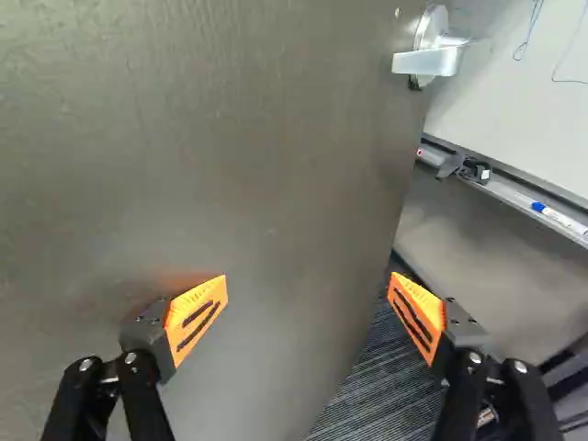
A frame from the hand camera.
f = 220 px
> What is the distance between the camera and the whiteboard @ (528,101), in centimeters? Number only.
52.0
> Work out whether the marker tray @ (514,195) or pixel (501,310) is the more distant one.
pixel (501,310)
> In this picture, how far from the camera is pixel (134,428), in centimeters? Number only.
7.6
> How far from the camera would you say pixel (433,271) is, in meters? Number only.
1.081
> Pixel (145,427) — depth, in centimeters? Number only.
7.4
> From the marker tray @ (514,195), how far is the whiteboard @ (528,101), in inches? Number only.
9.1
